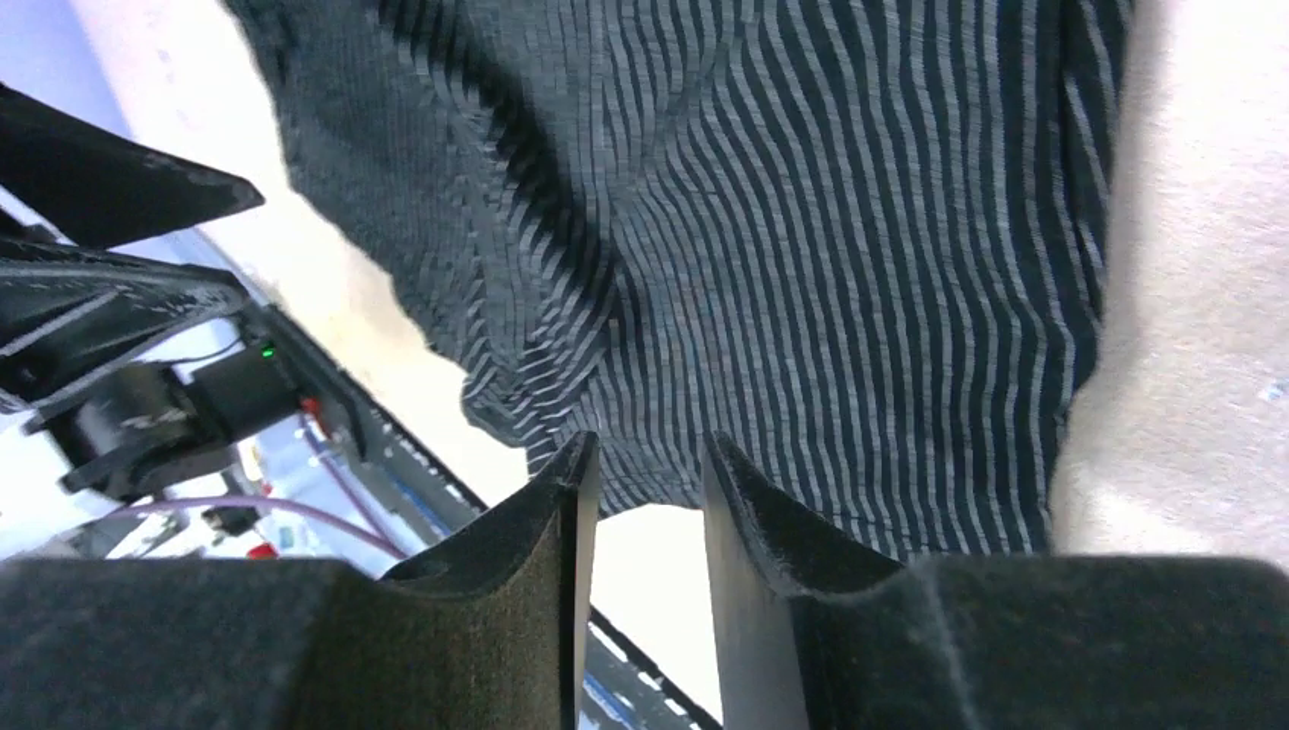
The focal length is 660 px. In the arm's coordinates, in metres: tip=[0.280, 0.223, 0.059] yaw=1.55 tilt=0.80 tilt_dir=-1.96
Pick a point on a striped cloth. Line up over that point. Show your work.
Striped cloth: pixel (727, 213)
Going straight down, the gripper lands at: (759, 365)
Gap right in the picture ≈ -0.014 m
Gap up in the picture ≈ 0.039 m
Picture right, in the arm's axes = (cos(yaw), sin(yaw)) = (cos(1.55), sin(1.55)) = (0.021, 1.000)
Picture up, in the arm's axes = (-sin(yaw), cos(yaw)) = (-1.000, 0.021)
Move = gap right * picture right + gap up * picture up = -0.014 * (0.021, 1.000) + 0.039 * (-1.000, 0.021) = (-0.039, -0.013) m
New position = tip + move = (0.280, 0.223) + (-0.039, -0.013) = (0.241, 0.210) m
Distance to move = sqrt((-0.039)^2 + (-0.013)^2) = 0.041 m
Lined up before moving (within 0.02 m)? 0.041 >= 0.02, so no
